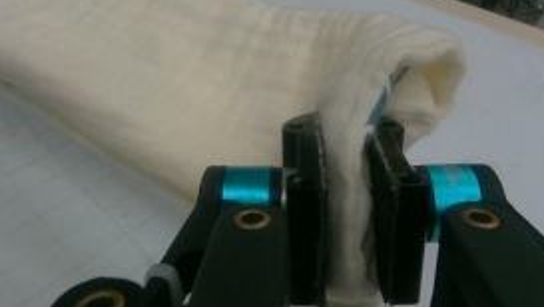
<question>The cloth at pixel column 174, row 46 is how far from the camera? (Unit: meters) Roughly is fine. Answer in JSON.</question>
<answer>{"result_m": 0.17}</answer>
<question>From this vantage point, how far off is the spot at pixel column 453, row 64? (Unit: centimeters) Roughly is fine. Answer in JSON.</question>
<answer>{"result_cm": 12}</answer>
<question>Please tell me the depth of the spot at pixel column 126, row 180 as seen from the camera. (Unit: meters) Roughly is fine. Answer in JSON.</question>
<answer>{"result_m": 0.23}</answer>
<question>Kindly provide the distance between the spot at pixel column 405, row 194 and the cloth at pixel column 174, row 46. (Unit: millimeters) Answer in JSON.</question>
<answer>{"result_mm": 122}</answer>
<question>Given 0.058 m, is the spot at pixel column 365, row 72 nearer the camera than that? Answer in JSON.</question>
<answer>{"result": false}</answer>
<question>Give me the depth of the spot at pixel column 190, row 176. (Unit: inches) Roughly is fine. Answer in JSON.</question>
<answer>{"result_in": 5}</answer>
